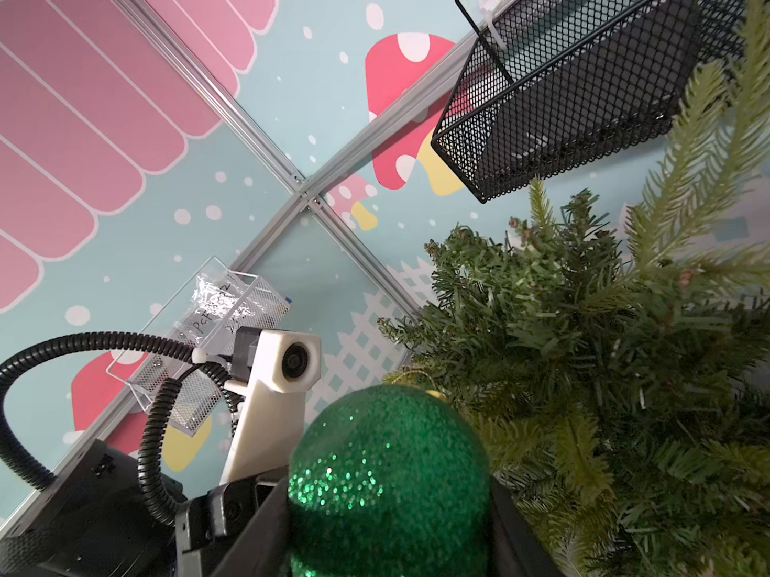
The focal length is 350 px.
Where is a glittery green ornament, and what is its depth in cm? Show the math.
Pixel: (391, 480)
Edges: (289, 507), (487, 507)
Size in the image = 487 - 289 = 198 px
Actual size ~ 4.5 cm
Depth = focal length * actual size / size in the image = 350 * 4.5 / 198 = 8.0 cm
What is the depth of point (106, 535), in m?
0.185
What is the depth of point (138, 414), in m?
0.610
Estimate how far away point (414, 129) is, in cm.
55.8
